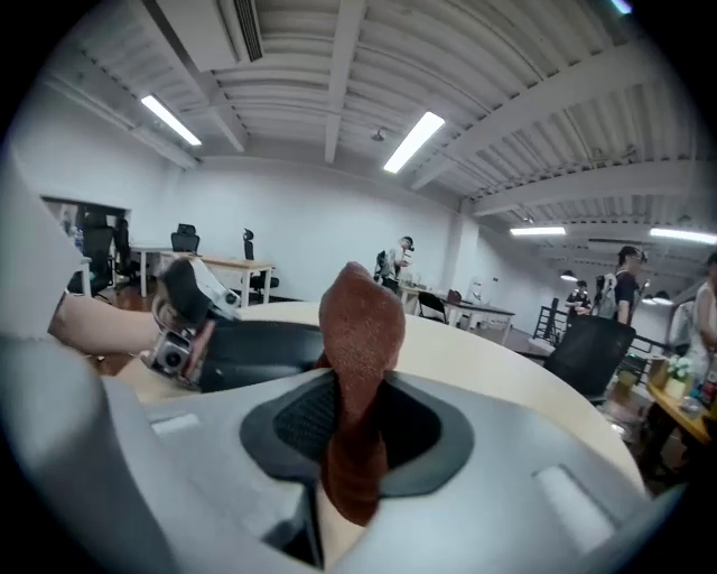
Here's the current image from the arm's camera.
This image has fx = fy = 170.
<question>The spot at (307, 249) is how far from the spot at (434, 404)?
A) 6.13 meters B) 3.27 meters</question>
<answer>B) 3.27 meters</answer>
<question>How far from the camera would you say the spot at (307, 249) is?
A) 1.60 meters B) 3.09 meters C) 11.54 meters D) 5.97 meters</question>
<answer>B) 3.09 meters</answer>
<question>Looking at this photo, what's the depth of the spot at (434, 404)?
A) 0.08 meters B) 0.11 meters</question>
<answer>A) 0.08 meters</answer>
